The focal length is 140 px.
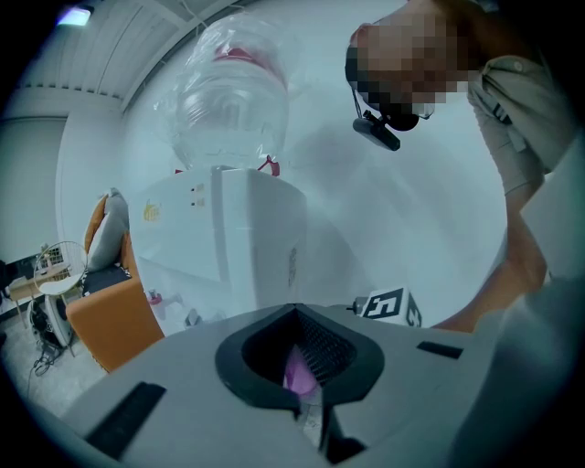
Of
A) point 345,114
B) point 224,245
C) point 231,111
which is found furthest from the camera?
point 345,114

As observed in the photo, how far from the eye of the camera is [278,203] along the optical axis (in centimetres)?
14.6

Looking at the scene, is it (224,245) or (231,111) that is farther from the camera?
(231,111)

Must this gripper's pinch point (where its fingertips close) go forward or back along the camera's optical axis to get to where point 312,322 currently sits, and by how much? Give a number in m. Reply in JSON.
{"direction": "back", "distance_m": 0.029}

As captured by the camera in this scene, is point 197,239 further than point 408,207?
No

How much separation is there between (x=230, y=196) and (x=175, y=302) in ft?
0.81

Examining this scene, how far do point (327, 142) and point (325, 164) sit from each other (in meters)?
0.08

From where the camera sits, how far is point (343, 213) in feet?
1.38

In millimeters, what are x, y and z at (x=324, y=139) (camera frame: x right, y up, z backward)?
(107, 310, -393)

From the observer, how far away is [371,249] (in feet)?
1.34

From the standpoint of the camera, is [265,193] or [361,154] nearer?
[265,193]

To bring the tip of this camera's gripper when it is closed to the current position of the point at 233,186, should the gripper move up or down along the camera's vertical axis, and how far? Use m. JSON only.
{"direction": "up", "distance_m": 0.090}

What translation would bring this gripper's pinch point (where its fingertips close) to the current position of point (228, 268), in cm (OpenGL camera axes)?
(-6.3, 2.4, -0.2)

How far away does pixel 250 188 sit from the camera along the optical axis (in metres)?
0.10

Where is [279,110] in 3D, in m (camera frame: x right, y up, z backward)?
(-0.025, 0.242, -0.215)

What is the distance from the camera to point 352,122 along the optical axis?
35.5 cm

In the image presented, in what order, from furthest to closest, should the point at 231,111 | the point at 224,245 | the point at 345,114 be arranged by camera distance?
the point at 345,114, the point at 231,111, the point at 224,245

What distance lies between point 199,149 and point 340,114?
442mm

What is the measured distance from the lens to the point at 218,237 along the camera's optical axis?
0.11 meters

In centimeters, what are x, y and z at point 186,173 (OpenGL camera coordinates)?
(-9.9, 5.8, -10.6)

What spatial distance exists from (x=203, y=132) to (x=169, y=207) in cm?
14.2

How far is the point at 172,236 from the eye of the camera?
0.12 meters

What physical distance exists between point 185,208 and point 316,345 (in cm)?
15.6

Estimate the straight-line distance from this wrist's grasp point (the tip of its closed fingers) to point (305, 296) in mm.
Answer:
426

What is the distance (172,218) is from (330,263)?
1.430ft

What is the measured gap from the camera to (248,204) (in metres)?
0.10

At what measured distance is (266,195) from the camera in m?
0.12
